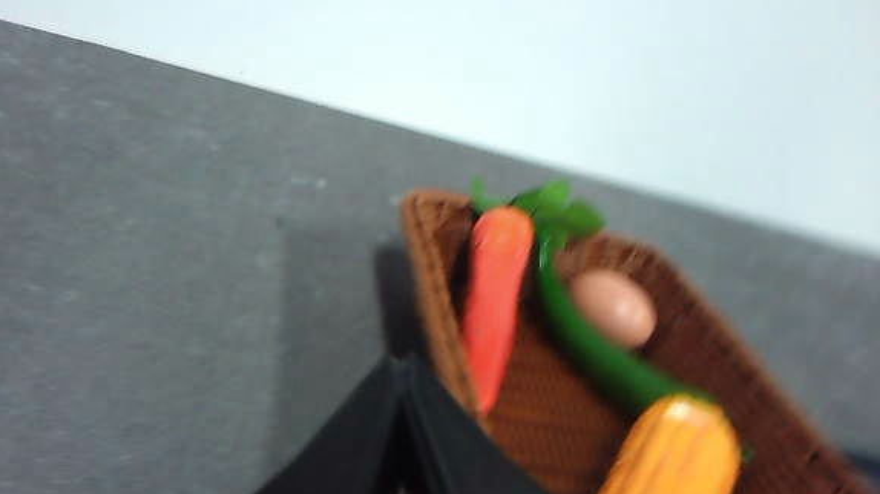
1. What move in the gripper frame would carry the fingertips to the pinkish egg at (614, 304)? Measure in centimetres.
13.3 centimetres to the right, 14.1 centimetres down and 28.5 centimetres forward
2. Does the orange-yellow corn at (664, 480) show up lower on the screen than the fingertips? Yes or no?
yes
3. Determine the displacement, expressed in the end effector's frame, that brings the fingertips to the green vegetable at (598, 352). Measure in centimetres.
11.4 centimetres to the right, 15.0 centimetres down and 24.5 centimetres forward
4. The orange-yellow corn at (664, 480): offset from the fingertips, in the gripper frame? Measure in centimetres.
10.7 centimetres to the right, 13.4 centimetres down and 12.4 centimetres forward
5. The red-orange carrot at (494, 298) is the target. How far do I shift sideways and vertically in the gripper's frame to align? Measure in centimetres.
5.1 centimetres to the right and 11.3 centimetres down
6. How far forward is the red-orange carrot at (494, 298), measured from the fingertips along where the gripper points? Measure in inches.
9.5 inches
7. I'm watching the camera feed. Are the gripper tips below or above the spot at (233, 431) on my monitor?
above
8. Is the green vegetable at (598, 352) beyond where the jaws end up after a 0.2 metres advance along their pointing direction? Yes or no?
yes
